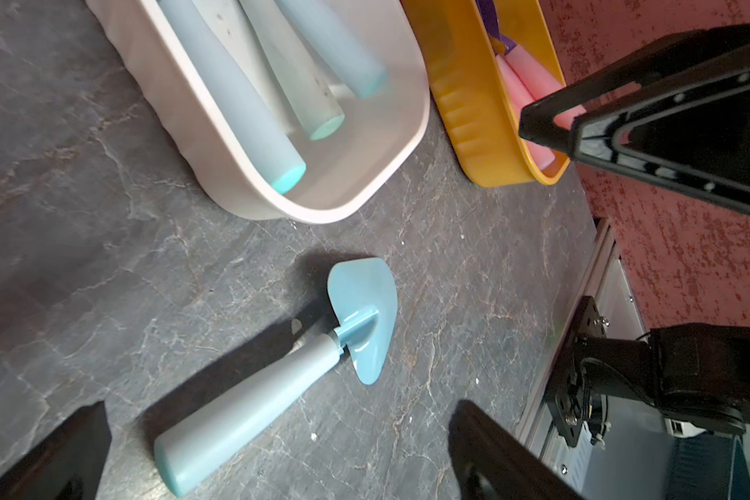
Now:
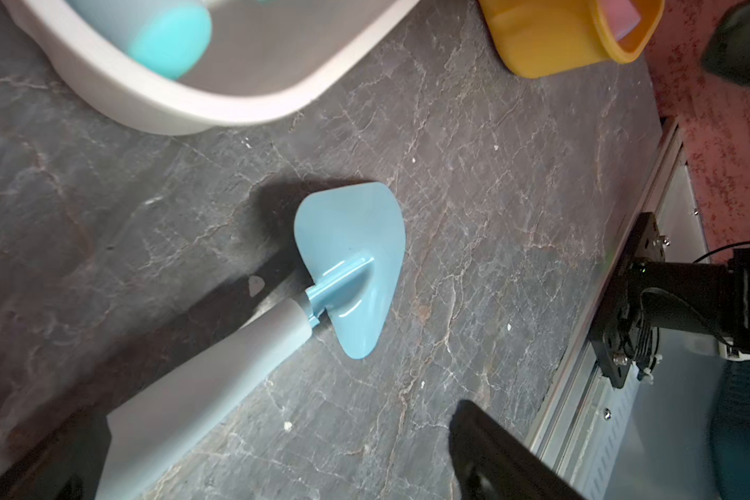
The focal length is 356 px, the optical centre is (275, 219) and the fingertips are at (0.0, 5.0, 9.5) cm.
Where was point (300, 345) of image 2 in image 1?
[326, 371]
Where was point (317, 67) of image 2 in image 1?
[356, 190]
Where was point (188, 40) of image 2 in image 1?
[296, 177]
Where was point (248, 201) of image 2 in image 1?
[293, 265]
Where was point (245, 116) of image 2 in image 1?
[316, 218]
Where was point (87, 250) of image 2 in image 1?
[198, 290]
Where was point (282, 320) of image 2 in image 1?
[320, 347]
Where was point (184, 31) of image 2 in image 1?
[296, 172]
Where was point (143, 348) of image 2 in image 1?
[225, 362]
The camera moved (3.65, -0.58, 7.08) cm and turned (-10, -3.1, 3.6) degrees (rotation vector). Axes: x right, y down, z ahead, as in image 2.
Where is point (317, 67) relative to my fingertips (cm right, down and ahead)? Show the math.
In image 1: (356, 190)
Lens distortion: small
Without the rotation = (356, 190) rotated by (10, 3.1, -3.6) degrees = (375, 119)
Disparity in x = 375 − 317 = 58 px
Pixels from centre = 375 − 275 = 100 px
Depth = (focal length × move right − pixels from centre × move ahead) / disparity = (356 × 3.65 − 100 × 7.08) / 58 = (1299.4 − 708) / 58 = 591.4 / 58 = 10.2 cm
Right of the camera ≈ 1.2 cm
Down from the camera ≈ -4.1 cm
Offset = (right, down, depth) − fingertips = (1.2, -4.1, 10.2) − (0.0, 5.0, 9.5) = (1.2, -9.1, 0.7) cm
If I closed now, would that point be between the fingertips? no
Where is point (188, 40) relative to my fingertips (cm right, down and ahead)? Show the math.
In image 1: (296, 177)
Lens distortion: small
Without the rotation = (296, 177) rotated by (10, 3.1, -3.6) degrees = (312, 110)
Disparity in x = 312 − 188 = 124 px
Pixels from centre = 312 − 275 = 37 px
Depth = (focal length × move right − pixels from centre × move ahead) / disparity = (356 × 3.65 − 37 × 7.08) / 124 = (1299.4 − 261.96) / 124 = 1037.44 / 124 = 8.4 cm
Right of the camera ≈ -2.1 cm
Down from the camera ≈ -4.0 cm
Offset = (right, down, depth) − fingertips = (-2.1, -4.0, 8.4) − (0.0, 5.0, 9.5) = (-2.1, -9.0, -1.1) cm
If I closed now, would that point be between the fingertips? no
